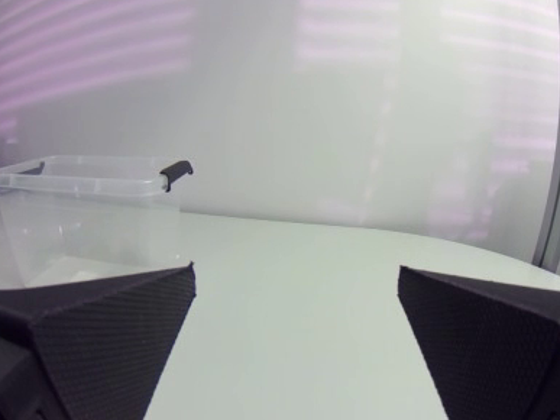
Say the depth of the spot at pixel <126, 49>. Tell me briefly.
Roughly 0.749 meters from the viewpoint.
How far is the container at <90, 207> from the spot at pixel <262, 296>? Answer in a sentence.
It's about 0.264 meters.
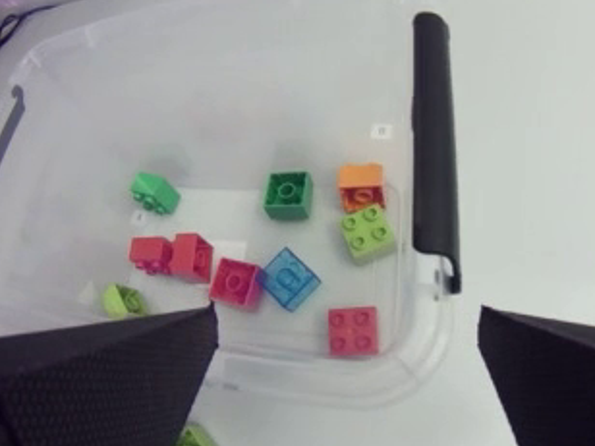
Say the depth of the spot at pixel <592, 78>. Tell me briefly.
Roughly 0.322 meters from the viewpoint.
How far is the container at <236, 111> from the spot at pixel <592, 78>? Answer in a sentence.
It's about 0.317 meters.
